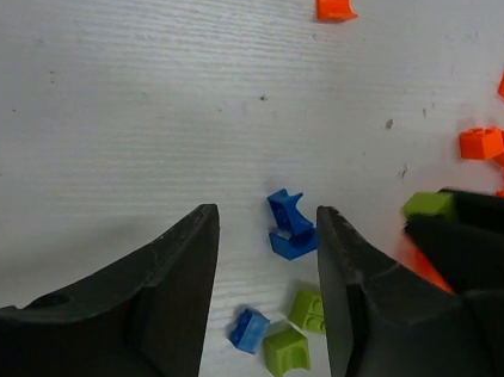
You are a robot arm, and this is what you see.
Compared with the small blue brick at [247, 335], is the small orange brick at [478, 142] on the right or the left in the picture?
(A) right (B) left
A
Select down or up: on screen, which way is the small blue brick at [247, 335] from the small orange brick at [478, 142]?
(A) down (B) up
A
